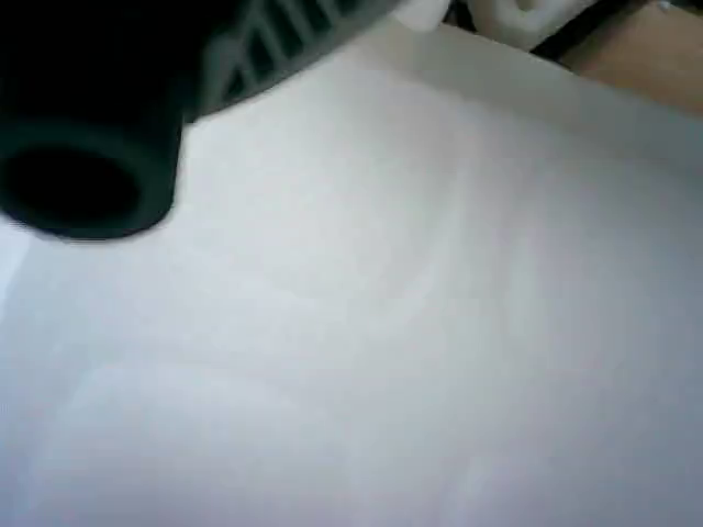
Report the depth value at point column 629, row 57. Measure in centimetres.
19.2 cm
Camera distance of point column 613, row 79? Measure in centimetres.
19.5 cm
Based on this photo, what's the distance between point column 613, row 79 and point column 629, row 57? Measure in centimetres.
0.9 cm
